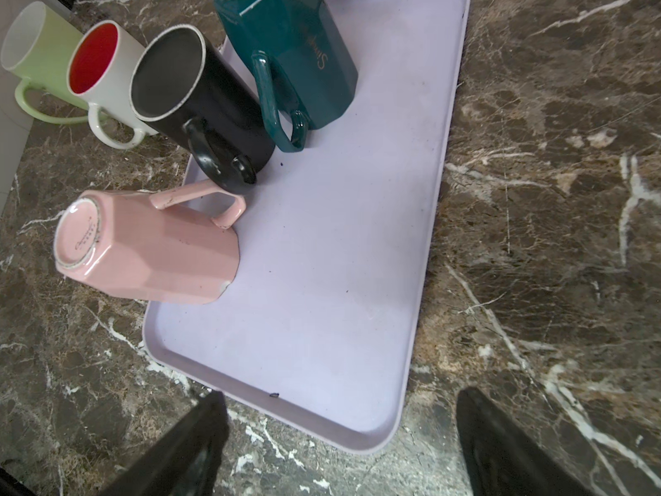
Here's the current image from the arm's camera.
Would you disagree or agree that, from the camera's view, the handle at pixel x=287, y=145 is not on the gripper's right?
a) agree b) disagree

a) agree

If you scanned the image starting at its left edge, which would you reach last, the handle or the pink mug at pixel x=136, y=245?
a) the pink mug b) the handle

b) the handle

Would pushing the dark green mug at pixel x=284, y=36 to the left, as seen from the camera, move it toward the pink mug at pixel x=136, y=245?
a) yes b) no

a) yes

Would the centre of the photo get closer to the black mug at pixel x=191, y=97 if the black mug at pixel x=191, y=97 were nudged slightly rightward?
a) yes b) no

a) yes

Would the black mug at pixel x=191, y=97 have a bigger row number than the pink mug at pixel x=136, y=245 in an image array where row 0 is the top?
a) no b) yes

a) no

